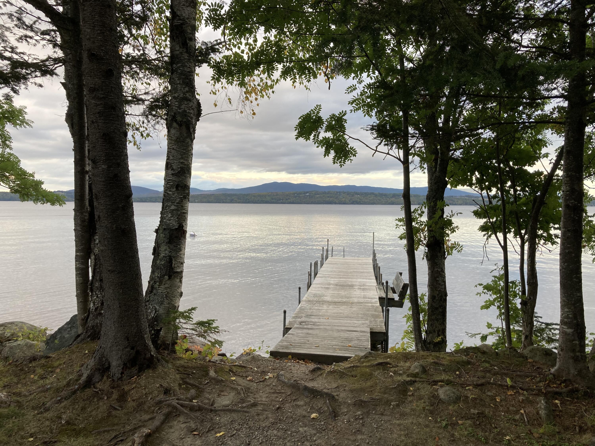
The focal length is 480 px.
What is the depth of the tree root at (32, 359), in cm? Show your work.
Edge pixels: (13, 362), (50, 355)
Actual span ≈ 41.4 cm
Span in pixels = √((50 − 13)² + (362 − 355)²) = 38 px
Distance = focal length × actual span ÷ span in pixels = 480 × 41.4 ÷ 38 = 522.9 cm
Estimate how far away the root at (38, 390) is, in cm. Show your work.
Edge pixels: (23, 395), (51, 385)
Actual span ≈ 26.2 cm
Span in pixels = √((51 − 23)² + (395 − 385)²) = 30 px
Distance = focal length × actual span ÷ span in pixels = 480 × 26.2 ÷ 30 = 419.2 cm
